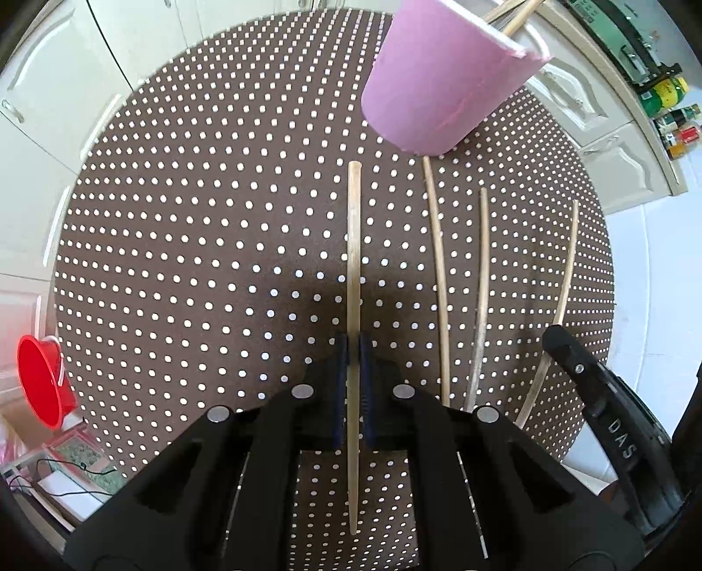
depth check: the surface at <424, 178> vs the surface at <327, 370>, which is farther

surface at <424, 178>

Checking: how far is the surface at <321, 243> from my camera right now? Measure in mm.

135

Camera distance of the dotted brown tablecloth at <198, 264>? Measure in mm.

120

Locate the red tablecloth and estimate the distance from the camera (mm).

not in the image

